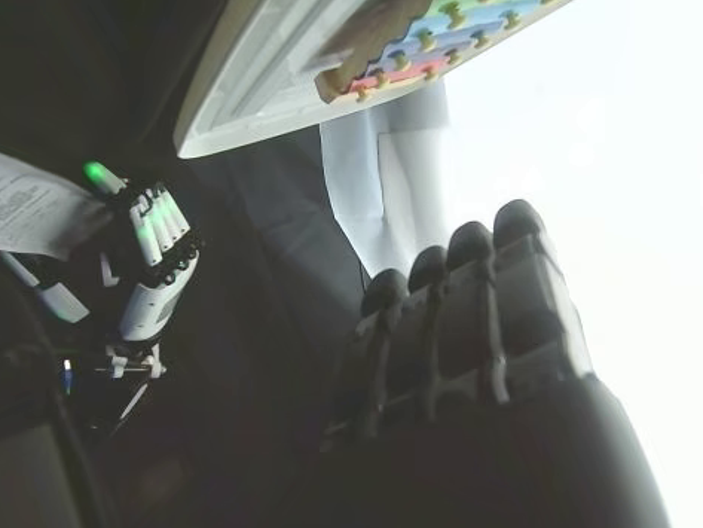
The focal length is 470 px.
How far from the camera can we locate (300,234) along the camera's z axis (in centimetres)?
78.7

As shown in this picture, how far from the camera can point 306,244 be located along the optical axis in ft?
2.575

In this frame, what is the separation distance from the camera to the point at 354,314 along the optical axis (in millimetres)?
770

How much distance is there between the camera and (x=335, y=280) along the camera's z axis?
778mm

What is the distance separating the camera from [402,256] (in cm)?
60.8
